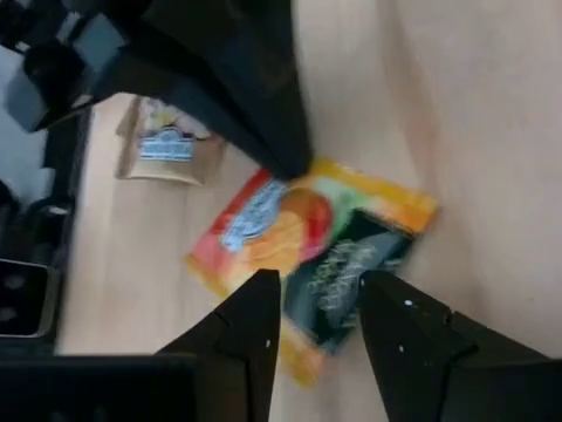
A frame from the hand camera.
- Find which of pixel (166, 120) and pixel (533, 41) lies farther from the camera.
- pixel (166, 120)
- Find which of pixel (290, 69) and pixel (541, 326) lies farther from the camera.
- pixel (290, 69)
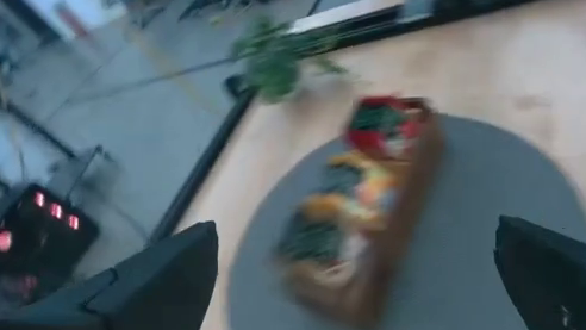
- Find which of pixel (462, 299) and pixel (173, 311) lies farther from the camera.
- pixel (462, 299)
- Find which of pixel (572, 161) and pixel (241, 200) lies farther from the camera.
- pixel (241, 200)
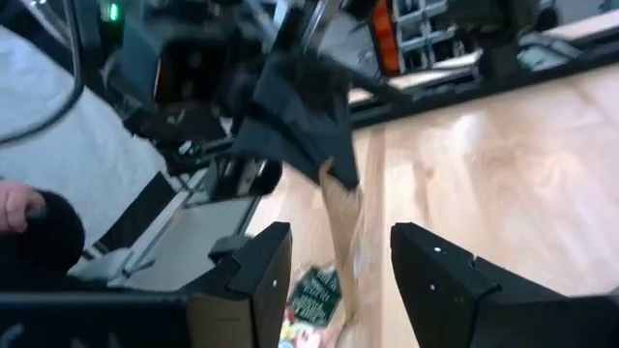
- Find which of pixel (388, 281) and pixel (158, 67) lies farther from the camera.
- pixel (388, 281)
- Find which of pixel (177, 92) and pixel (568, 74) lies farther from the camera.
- pixel (568, 74)
